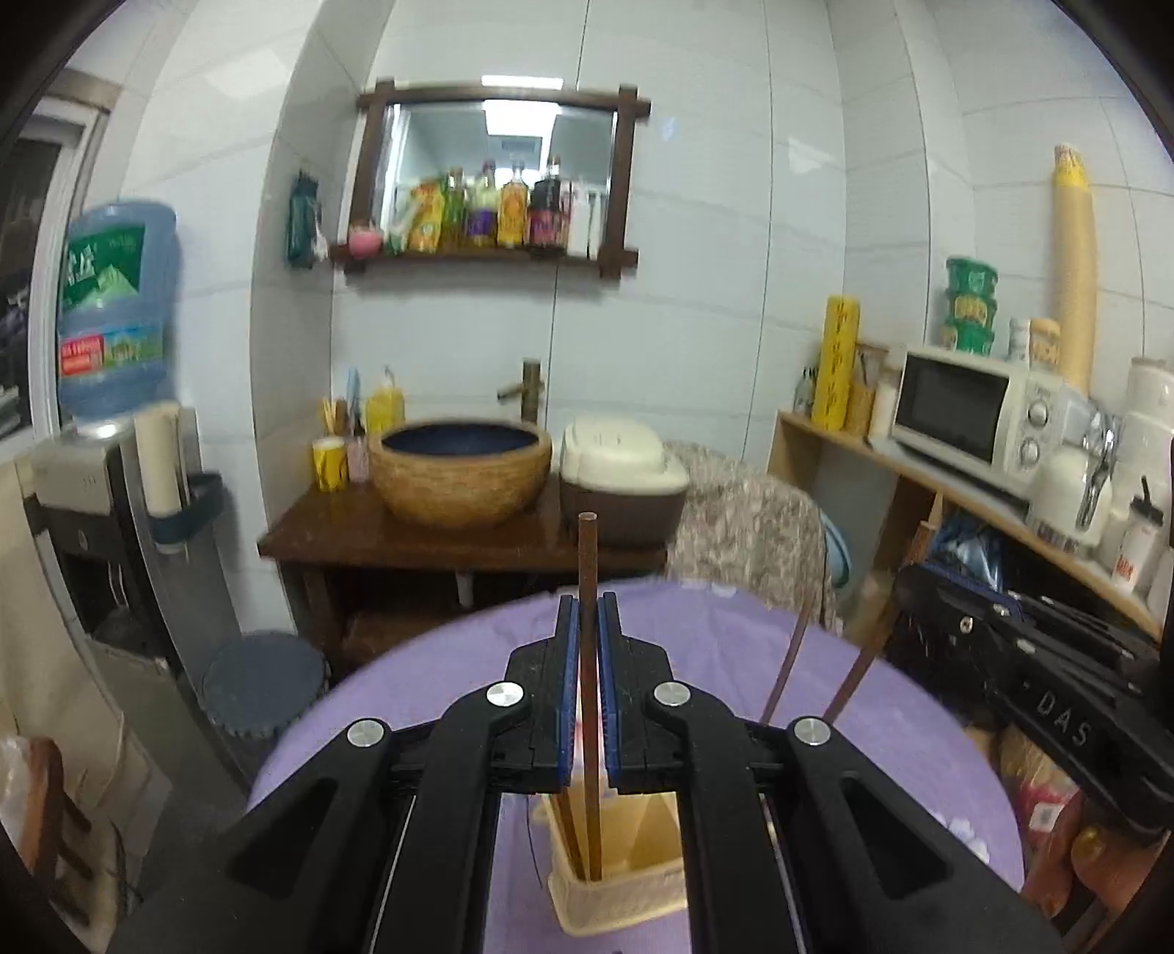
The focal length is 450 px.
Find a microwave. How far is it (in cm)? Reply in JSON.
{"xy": [952, 398], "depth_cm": 71.8}
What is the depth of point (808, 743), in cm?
6.0
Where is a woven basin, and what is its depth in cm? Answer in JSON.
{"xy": [458, 472], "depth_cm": 74.2}
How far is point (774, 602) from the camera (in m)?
0.887
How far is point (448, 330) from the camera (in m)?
1.048
